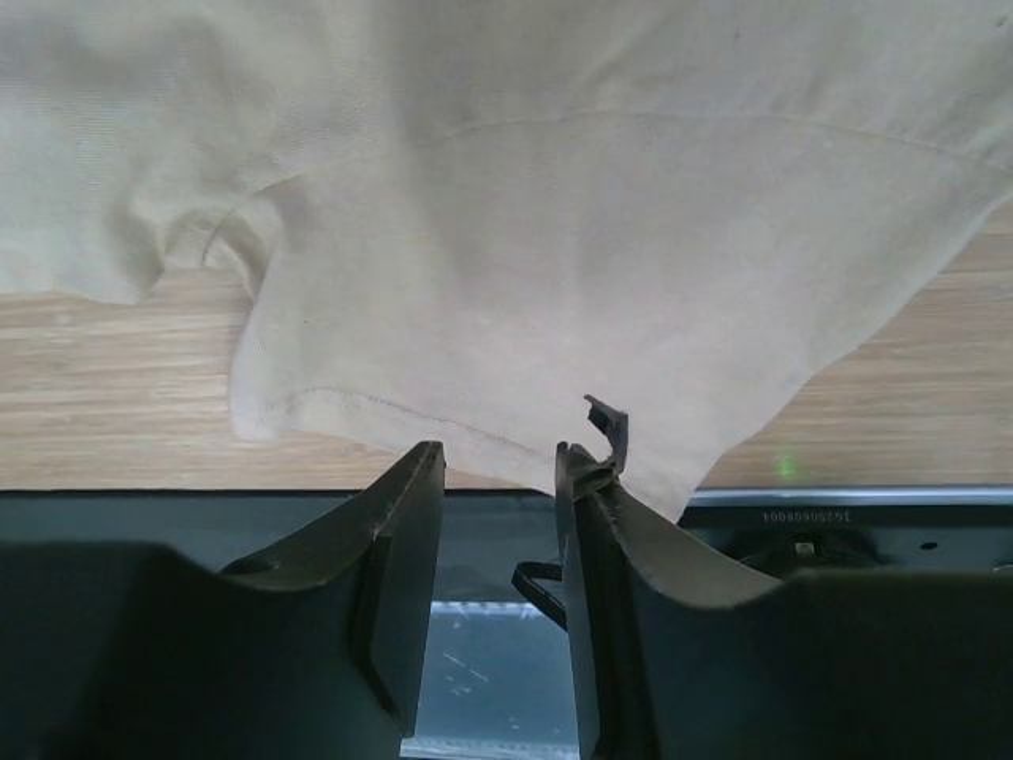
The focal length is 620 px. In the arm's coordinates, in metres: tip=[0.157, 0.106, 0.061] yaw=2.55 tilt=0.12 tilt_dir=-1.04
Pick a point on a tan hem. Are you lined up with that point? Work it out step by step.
Tan hem: pixel (398, 415)
Where the gripper would land: (519, 307)
Offset right in the picture: about -0.044 m
Offset up in the picture: about -0.058 m
Picture right, in the arm's axes = (cos(yaw), sin(yaw)) = (cos(2.55), sin(2.55)) = (-0.830, 0.558)
Picture up, in the arm's axes = (-sin(yaw), cos(yaw)) = (-0.558, -0.830)
Move = offset right * picture right + offset up * picture up = -0.044 * (-0.830, 0.558) + (-0.058) * (-0.558, -0.830) = (0.069, 0.024) m
New position = tip + move = (0.157, 0.106) + (0.069, 0.024) = (0.226, 0.130) m
Length of the move = sqrt(0.069^2 + 0.024^2) = 0.073 m
Lined up (within 0.02 m)? 0.073 >= 0.02, so no
